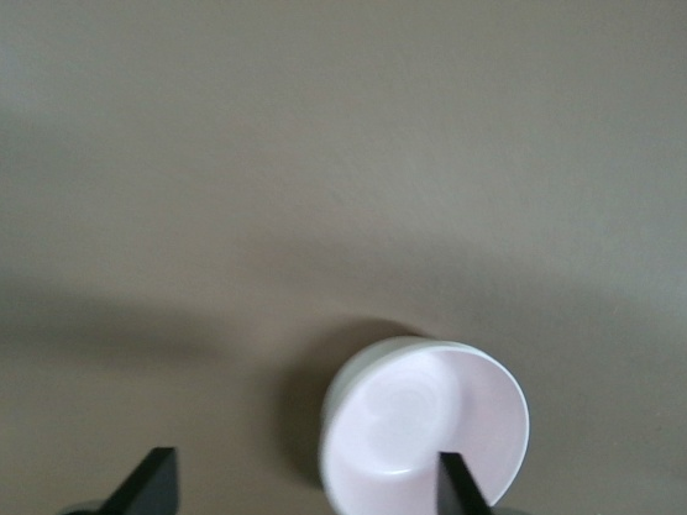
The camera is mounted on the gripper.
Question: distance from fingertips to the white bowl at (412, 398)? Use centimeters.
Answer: 13 cm.

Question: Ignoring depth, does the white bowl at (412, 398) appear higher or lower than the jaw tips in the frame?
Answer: Higher.

